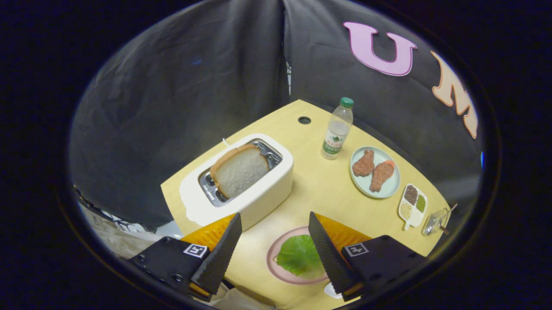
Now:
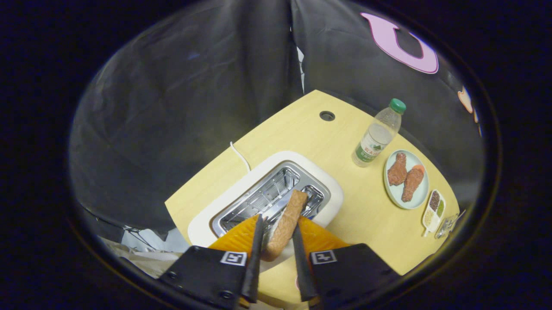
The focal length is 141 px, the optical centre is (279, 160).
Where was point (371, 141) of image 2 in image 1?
[330, 133]
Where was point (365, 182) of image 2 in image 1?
[331, 172]
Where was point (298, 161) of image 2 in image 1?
[267, 140]
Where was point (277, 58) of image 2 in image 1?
[268, 72]
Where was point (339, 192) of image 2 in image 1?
[291, 159]
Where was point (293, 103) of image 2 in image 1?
[278, 110]
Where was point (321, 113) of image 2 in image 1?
[300, 118]
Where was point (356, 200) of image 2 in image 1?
[323, 185]
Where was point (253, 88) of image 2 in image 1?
[246, 96]
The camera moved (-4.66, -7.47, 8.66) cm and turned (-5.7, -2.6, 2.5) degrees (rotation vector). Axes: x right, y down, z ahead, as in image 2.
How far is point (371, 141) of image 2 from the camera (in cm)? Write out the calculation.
In image 1: (330, 133)
Lens distortion: too large to triangulate
Estimated depth ≈ 25.8 cm
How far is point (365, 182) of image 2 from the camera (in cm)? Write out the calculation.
In image 1: (331, 172)
Lens distortion: too large to triangulate
Estimated depth ≈ 32.4 cm
